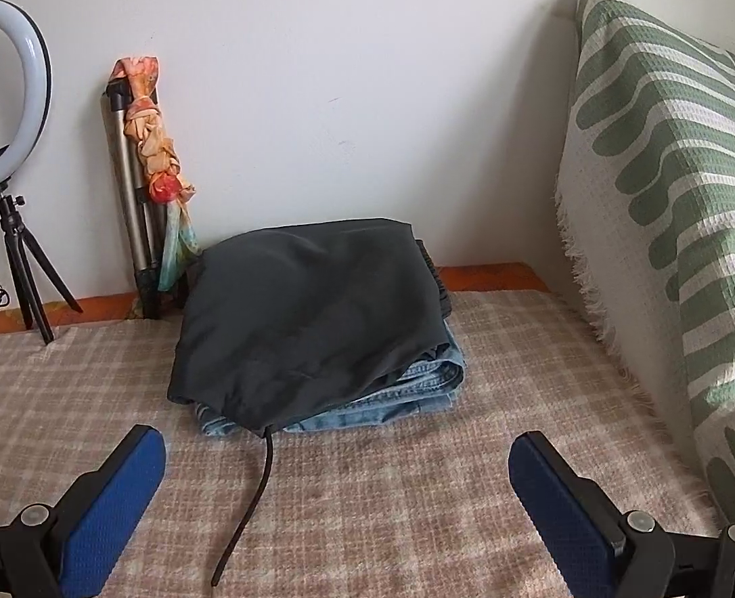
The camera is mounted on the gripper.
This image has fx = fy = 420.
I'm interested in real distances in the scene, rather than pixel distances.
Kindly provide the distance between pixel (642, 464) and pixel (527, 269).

14.1 in

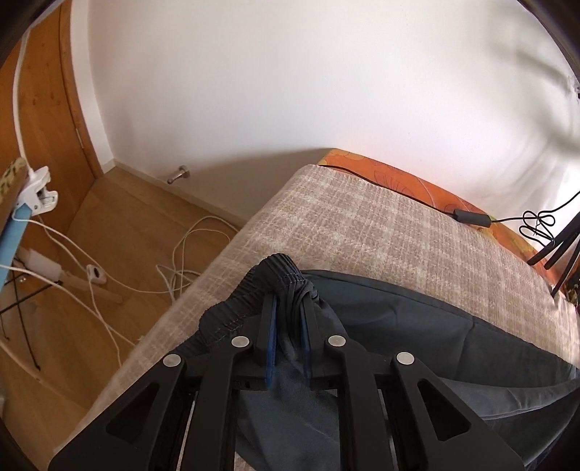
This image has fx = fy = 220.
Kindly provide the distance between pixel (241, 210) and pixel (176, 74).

16.9 in

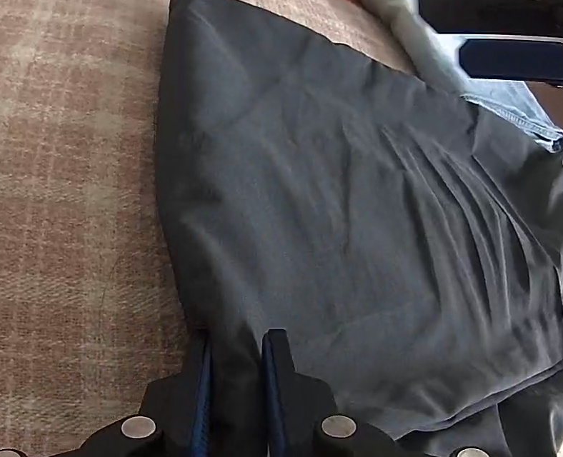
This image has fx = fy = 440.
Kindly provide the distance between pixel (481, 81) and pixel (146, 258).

15.2 in

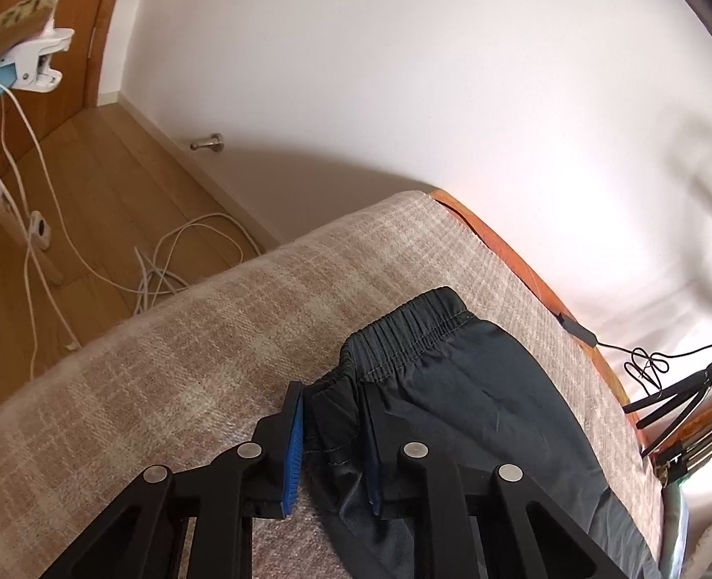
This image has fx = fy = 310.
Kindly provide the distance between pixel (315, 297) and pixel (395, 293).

2.2 in

